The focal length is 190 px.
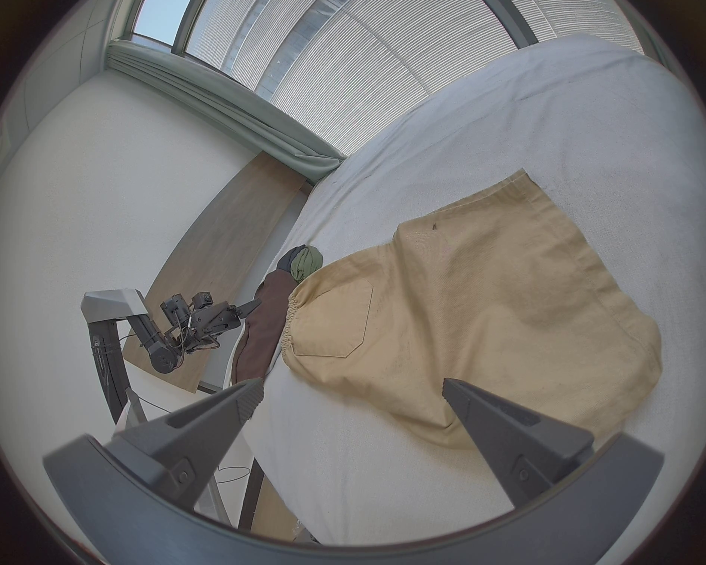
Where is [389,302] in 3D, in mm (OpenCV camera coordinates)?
(48, 26, 251)

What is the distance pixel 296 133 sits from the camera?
1.011 meters

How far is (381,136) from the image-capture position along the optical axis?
2.760 ft

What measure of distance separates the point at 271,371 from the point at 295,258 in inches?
13.07

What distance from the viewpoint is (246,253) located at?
97.2 centimetres

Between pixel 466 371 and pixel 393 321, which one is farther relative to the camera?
pixel 393 321

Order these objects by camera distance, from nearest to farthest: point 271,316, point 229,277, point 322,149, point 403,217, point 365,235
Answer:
point 403,217, point 365,235, point 271,316, point 229,277, point 322,149

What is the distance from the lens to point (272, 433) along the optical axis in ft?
0.985

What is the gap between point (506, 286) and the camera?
0.154 meters

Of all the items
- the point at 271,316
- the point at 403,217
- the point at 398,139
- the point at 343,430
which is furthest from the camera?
the point at 398,139

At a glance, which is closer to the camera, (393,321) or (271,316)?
(393,321)

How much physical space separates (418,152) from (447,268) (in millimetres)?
404

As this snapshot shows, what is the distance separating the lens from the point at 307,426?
249 mm

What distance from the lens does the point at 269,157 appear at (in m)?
1.170

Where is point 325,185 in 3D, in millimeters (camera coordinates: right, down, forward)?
(-156, -560, 1045)

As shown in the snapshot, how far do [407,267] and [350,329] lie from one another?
106 millimetres

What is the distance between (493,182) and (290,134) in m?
1.275

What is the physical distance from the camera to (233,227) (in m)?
0.950

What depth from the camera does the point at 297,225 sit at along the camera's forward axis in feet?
3.257

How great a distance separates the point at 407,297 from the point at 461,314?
0.072m

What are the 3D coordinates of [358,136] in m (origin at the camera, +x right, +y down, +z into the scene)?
(0.034, -0.937, 1.064)

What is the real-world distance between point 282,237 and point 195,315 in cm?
91.4

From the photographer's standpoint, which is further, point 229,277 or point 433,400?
point 229,277
